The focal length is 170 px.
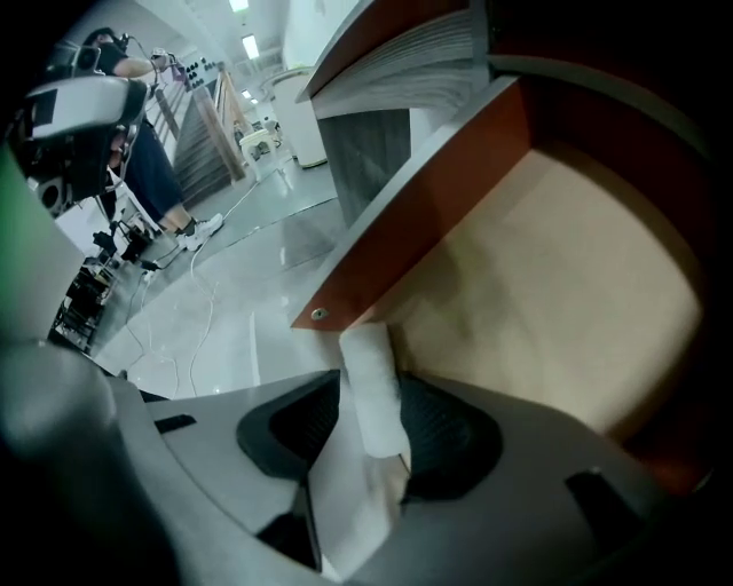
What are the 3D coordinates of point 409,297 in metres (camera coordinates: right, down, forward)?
(0.030, 0.005, 0.125)

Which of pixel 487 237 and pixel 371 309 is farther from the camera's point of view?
pixel 371 309

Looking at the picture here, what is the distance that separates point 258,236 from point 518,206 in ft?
2.954

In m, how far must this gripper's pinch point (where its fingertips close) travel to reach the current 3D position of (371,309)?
0.055

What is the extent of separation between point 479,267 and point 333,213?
31.62 inches

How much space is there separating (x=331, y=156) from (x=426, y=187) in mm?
650

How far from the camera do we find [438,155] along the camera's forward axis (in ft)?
0.208

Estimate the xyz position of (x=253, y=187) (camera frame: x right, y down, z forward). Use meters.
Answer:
(-1.017, -0.912, 1.229)

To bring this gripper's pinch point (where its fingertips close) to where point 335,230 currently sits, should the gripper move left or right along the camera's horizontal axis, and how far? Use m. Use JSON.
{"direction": "left", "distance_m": 0.165}

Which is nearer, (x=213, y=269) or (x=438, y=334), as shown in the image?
(x=438, y=334)

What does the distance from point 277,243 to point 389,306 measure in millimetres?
833

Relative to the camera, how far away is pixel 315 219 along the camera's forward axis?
76.6 cm

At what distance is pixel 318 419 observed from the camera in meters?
0.076

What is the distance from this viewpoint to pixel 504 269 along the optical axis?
8.4cm

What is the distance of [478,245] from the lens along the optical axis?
9.6cm

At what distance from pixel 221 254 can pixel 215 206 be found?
104.6 cm

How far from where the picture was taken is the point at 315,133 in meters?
1.023

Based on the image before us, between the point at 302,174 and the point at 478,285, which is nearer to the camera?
the point at 478,285

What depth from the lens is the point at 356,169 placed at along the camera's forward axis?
59.1 centimetres

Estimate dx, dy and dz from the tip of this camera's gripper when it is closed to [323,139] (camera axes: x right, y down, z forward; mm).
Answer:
(-149, -575, 367)

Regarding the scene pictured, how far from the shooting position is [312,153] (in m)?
1.131

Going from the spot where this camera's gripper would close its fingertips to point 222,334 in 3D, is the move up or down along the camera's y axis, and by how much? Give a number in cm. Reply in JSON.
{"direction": "down", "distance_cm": 13.2}

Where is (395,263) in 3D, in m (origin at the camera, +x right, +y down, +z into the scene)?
(0.018, -0.018, 0.114)

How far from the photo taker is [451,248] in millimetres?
107

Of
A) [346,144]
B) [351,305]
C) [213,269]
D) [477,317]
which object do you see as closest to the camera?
[477,317]

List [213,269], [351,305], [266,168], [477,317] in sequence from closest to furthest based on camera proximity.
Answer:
1. [477,317]
2. [351,305]
3. [213,269]
4. [266,168]

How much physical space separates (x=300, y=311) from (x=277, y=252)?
844 mm
